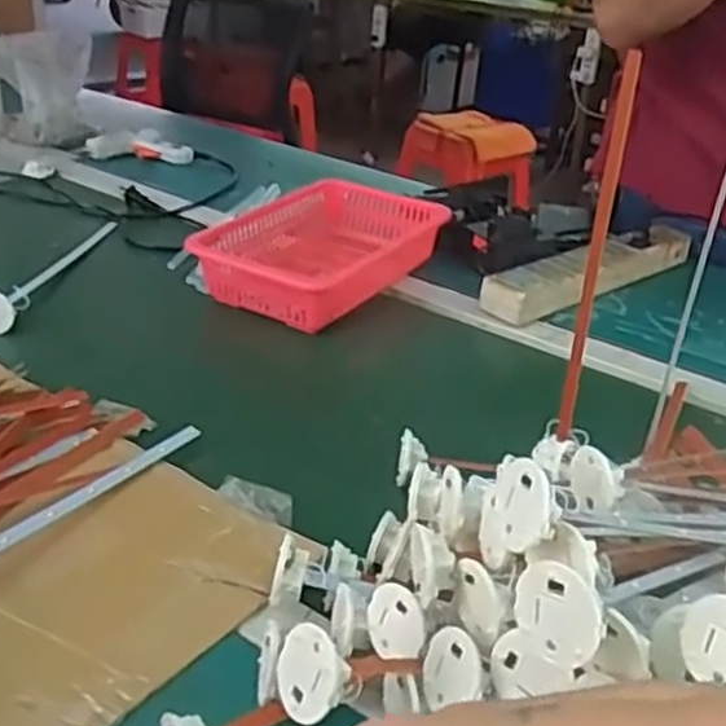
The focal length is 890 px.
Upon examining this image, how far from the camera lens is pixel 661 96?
1199 mm

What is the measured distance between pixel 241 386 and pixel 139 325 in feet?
0.48

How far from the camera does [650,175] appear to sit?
4.027 ft

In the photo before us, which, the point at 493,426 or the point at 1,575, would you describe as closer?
the point at 1,575

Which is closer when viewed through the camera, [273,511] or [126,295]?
[273,511]

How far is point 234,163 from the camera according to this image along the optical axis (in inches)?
51.72

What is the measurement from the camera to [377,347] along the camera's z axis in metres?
0.86

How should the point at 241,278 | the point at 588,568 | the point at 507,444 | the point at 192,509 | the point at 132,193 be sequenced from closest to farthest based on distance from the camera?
the point at 588,568 < the point at 192,509 < the point at 507,444 < the point at 241,278 < the point at 132,193

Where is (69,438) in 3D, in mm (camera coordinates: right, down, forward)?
(-204, 52, 621)

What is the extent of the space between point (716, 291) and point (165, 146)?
78.2 cm

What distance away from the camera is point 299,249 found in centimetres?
102.1

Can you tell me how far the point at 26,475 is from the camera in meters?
0.59

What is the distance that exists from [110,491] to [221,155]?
84.2 centimetres

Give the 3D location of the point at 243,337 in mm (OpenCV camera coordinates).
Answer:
(-115, -25, 859)

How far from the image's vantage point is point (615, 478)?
18.41 inches

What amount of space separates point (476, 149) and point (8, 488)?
2.43 m

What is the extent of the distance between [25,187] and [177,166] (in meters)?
0.22

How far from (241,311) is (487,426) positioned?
0.30 m

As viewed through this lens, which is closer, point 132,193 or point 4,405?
point 4,405

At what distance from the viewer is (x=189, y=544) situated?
1.759 ft

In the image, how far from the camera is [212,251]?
87.8cm

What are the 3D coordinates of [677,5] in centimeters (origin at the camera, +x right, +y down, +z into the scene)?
(36.2, -41.1, 100.4)

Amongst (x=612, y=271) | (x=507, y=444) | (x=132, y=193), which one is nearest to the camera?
(x=507, y=444)
